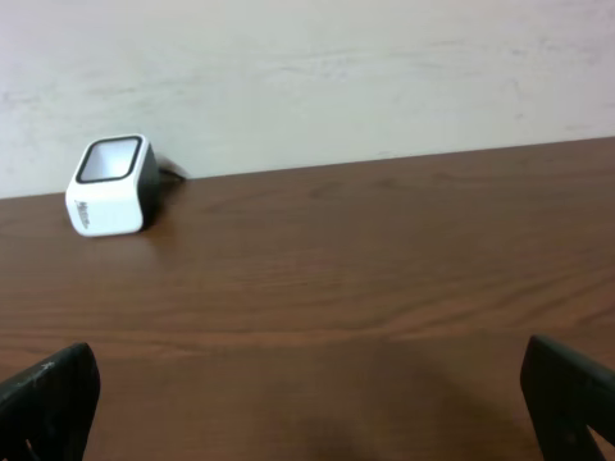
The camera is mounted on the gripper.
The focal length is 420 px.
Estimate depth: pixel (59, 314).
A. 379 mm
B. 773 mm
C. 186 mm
A. 379 mm
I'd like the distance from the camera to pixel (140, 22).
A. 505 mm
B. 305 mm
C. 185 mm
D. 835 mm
A. 505 mm
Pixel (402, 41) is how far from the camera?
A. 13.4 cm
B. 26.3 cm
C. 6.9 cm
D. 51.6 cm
D. 51.6 cm
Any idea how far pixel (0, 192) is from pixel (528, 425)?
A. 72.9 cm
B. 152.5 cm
A. 72.9 cm
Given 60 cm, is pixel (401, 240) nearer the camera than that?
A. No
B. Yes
B. Yes
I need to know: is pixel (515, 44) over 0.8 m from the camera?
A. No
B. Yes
A. No
